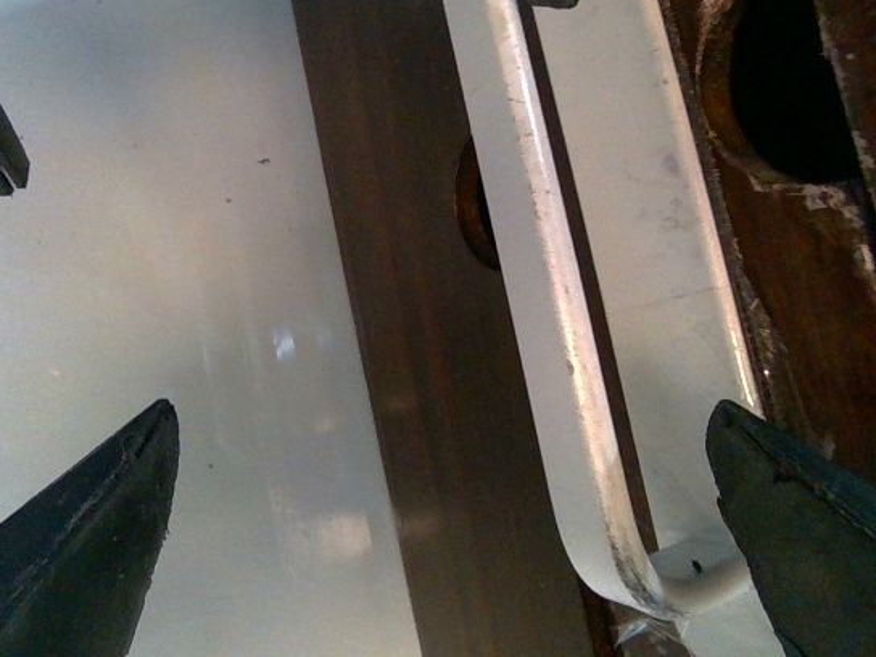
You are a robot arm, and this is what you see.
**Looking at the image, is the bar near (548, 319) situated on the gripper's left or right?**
Right

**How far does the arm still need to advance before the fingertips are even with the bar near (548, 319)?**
17 millimeters

